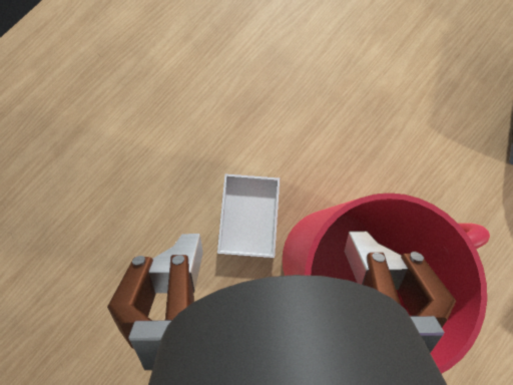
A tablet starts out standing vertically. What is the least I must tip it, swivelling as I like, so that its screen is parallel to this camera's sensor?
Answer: 82 degrees
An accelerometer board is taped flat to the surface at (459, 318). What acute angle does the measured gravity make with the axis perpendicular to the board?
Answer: 90 degrees
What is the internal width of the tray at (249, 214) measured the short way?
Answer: 5 centimeters
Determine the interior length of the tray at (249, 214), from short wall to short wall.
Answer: 7 centimeters
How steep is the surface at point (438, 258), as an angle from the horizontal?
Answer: 90 degrees
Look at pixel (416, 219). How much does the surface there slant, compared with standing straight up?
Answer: 0 degrees
